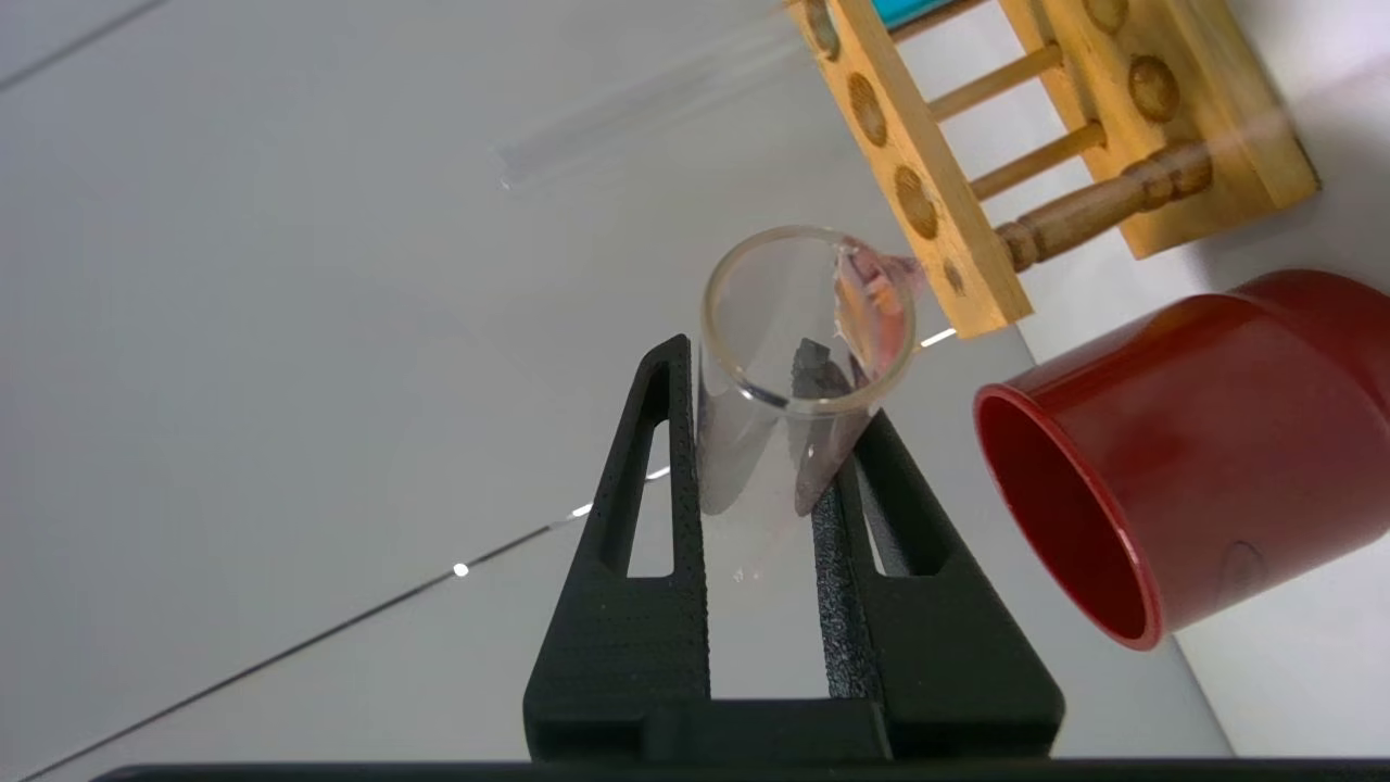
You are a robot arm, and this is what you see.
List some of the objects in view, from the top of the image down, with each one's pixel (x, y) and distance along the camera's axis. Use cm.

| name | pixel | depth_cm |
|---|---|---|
| wooden test tube rack | [1183, 135] | 19.5 |
| red plastic cup | [1192, 458] | 16.7 |

